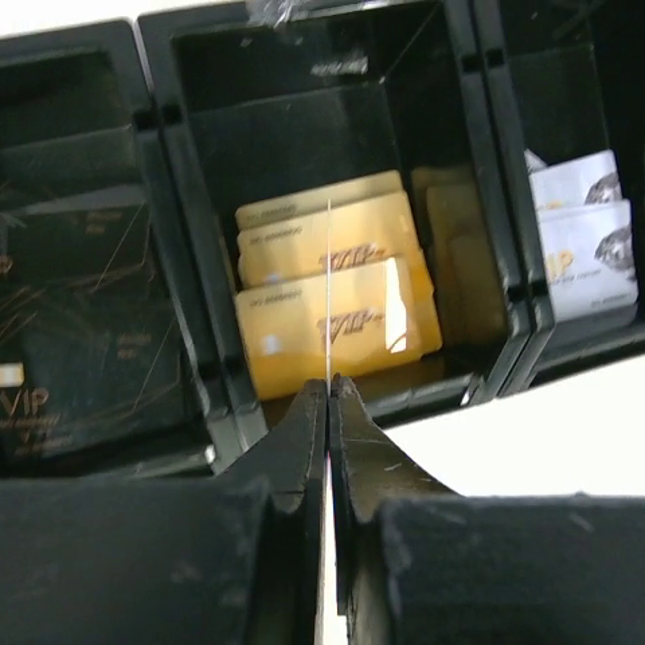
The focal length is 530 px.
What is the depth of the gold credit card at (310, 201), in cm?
26.5
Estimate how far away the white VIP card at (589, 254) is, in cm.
28.3
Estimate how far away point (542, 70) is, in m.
0.278
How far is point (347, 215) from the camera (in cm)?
25.4
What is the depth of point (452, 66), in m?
0.197
